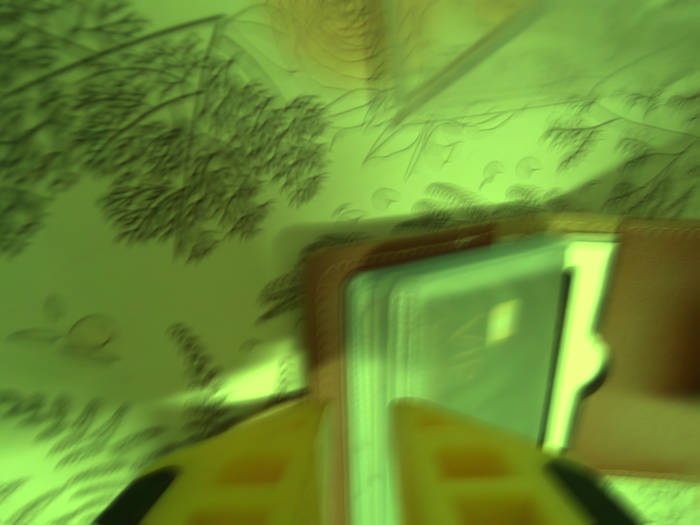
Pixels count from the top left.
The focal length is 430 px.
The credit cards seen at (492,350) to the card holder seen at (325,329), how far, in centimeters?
about 4.8 cm
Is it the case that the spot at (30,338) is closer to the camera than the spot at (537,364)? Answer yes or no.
yes
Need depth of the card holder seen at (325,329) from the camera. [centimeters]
about 10.3 cm
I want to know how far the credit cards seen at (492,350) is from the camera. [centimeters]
about 11.7 cm
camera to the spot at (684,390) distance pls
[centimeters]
about 14.8 cm
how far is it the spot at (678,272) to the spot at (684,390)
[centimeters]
about 4.7 cm
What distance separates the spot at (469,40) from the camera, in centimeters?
about 10.3 cm
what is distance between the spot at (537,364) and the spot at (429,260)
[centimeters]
about 5.4 cm
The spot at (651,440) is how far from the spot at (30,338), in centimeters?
about 19.5 cm
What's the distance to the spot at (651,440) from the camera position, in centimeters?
about 15.6 cm
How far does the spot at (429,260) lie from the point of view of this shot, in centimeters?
about 10.7 cm
